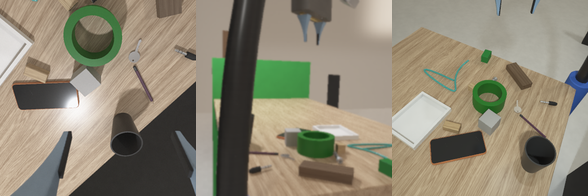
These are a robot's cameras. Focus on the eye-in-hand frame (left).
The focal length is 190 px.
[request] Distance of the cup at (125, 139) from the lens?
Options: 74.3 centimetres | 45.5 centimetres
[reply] 45.5 centimetres
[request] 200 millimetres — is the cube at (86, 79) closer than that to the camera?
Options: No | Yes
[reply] No
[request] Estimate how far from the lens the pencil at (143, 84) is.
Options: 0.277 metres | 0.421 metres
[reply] 0.421 metres
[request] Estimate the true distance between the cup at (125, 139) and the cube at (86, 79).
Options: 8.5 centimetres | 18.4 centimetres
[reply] 18.4 centimetres
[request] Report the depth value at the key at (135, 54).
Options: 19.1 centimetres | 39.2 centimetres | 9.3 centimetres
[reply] 39.2 centimetres
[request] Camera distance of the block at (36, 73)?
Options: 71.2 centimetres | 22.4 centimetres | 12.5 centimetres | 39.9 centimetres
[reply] 39.9 centimetres
